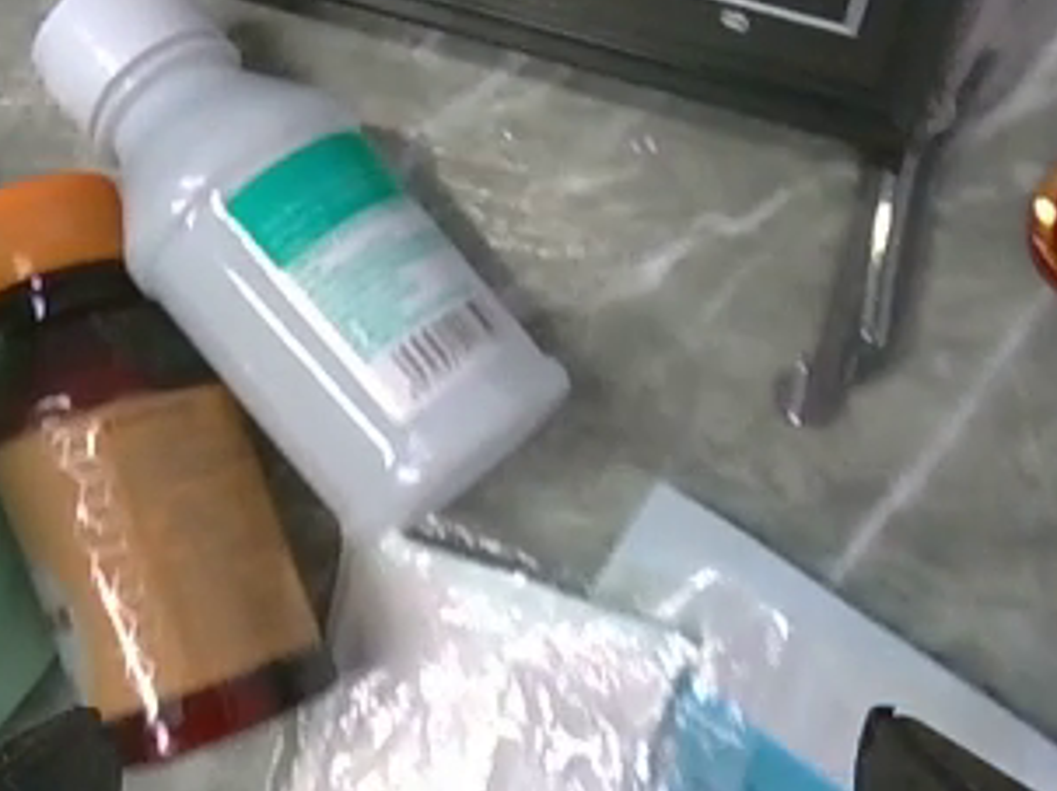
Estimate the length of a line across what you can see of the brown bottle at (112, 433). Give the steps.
True size ≈ 9.7 cm
Edges: (16, 186), (229, 734)
Size in pixels = √((229 − 16)² + (734 − 186)²) = 588 px
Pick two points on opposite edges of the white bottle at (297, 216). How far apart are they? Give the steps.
True size ≈ 4.1 cm
Edges: (177, 317), (373, 153)
Size in pixels = √((373 − 177)² + (317 − 153)²) = 256 px
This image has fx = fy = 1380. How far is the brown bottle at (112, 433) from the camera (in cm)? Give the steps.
Depth = focal length × true size / size in pixels = 1380 × 9.7 / 588 = 22.8 cm
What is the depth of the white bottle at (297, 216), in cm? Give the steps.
Depth = focal length × true size / size in pixels = 1380 × 4.1 / 256 = 22.1 cm
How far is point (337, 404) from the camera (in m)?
0.21
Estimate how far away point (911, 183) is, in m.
0.23
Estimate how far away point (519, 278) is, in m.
0.25
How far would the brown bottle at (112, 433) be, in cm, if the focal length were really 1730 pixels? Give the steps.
Depth = focal length × true size / size in pixels = 1730 × 9.7 / 588 = 28.5 cm
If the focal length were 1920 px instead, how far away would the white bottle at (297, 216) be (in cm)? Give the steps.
Depth = focal length × true size / size in pixels = 1920 × 4.1 / 256 = 30.7 cm
